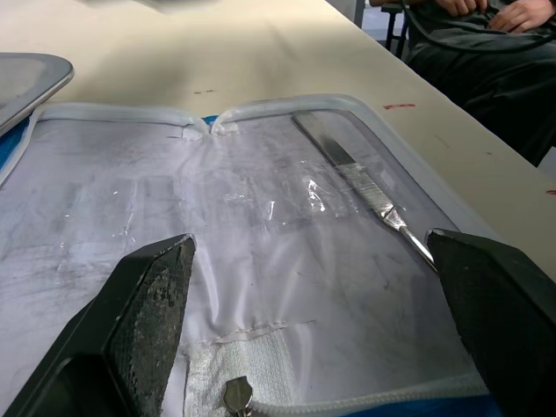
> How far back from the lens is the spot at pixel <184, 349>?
3.4in
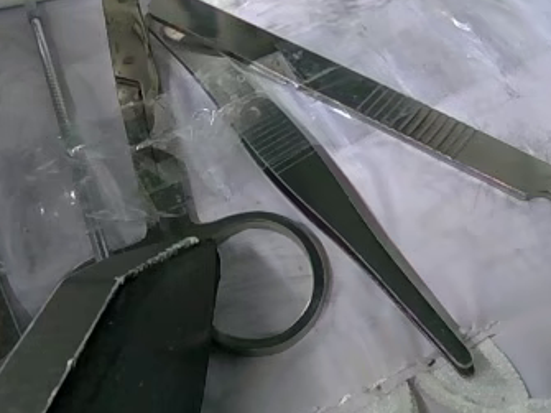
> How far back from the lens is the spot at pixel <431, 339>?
3.7in
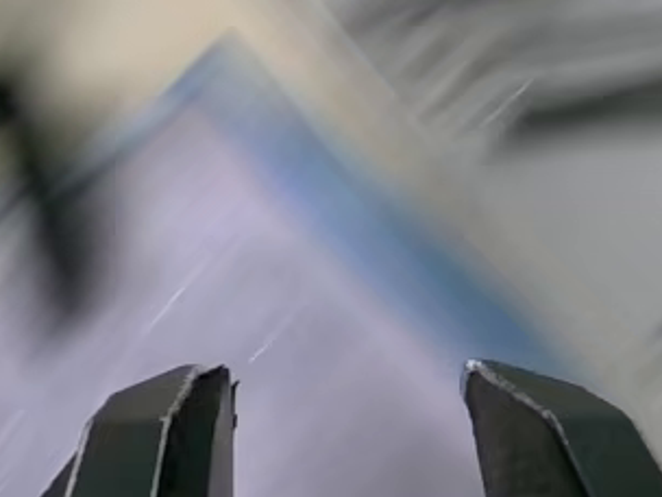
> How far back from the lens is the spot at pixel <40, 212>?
9.1in
